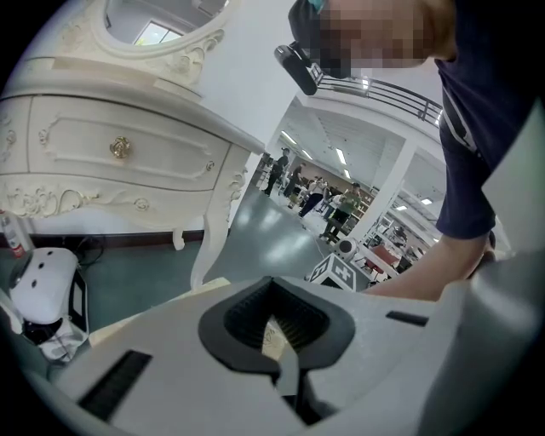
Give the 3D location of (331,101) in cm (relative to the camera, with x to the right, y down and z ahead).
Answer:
(128.1, -242.9, 206.6)

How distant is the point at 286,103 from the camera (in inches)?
26.91

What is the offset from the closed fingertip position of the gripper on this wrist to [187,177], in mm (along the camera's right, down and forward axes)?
(-165, -124, 101)

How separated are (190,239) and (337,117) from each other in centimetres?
336.9

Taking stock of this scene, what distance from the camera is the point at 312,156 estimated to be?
5165 mm

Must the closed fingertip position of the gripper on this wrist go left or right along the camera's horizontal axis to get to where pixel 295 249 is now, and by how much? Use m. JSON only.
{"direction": "right", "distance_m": 0.275}

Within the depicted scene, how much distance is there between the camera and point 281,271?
3.472 ft

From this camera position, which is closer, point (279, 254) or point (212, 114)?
point (212, 114)

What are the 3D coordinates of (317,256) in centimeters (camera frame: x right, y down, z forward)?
(60.9, 56.2, 162.5)

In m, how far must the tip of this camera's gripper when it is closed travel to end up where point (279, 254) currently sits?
1.218

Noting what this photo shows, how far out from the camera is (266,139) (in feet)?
2.548

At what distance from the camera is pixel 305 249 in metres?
1.632

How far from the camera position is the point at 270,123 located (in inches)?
28.00

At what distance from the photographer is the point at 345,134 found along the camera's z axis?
9.564ft

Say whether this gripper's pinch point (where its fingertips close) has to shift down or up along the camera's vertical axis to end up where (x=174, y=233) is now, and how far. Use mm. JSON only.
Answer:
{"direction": "down", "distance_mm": 57}

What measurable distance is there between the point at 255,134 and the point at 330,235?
95.22 inches

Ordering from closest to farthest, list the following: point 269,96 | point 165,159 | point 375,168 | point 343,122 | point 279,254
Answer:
point 165,159
point 269,96
point 279,254
point 343,122
point 375,168

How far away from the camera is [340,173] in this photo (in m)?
5.143

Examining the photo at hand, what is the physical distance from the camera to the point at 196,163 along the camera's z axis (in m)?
0.208

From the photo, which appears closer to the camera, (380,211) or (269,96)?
(269,96)

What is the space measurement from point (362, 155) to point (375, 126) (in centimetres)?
191.6

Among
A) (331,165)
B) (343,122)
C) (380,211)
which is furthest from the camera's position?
(331,165)

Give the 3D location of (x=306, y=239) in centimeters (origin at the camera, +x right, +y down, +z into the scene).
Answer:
(53.6, 38.7, 194.9)

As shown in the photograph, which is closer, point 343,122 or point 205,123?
point 205,123

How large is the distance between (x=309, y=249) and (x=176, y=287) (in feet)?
5.127

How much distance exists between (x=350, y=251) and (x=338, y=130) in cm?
317.0

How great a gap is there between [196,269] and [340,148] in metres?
5.008
